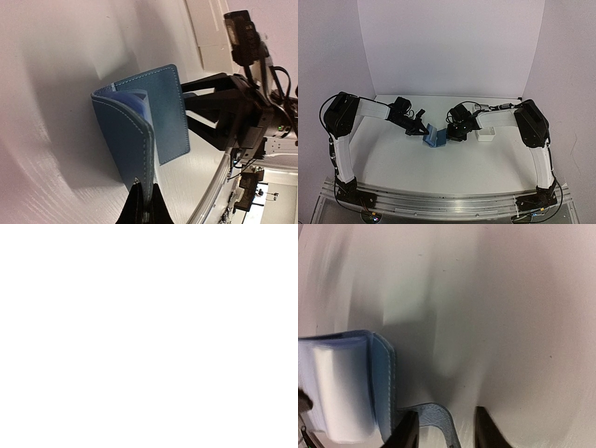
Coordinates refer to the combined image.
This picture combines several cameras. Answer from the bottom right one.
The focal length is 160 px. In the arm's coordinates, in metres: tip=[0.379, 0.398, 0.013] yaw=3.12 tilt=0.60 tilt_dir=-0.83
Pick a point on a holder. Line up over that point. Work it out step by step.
Holder: at (382, 378)
Going straight down, the gripper lands at: (450, 409)
Offset right in the picture ≈ -0.043 m
Offset up in the picture ≈ 0.022 m
Picture right, in the arm's axes = (cos(yaw), sin(yaw)) = (cos(3.12), sin(3.12)) = (-1.000, 0.022)
Picture up, in the arm's axes = (-sin(yaw), cos(yaw)) = (-0.022, -1.000)
Move = offset right × picture right + offset up × picture up = -0.043 × (-1.000, 0.022) + 0.022 × (-0.022, -1.000) = (0.043, -0.023) m
Target = tip + move = (0.379, 0.398) + (0.043, -0.023) = (0.422, 0.375) m
Distance to move = √(0.043² + (-0.023)²) = 0.049 m
Already lined up (within 0.02 m)? 0.049 ≥ 0.02, so no
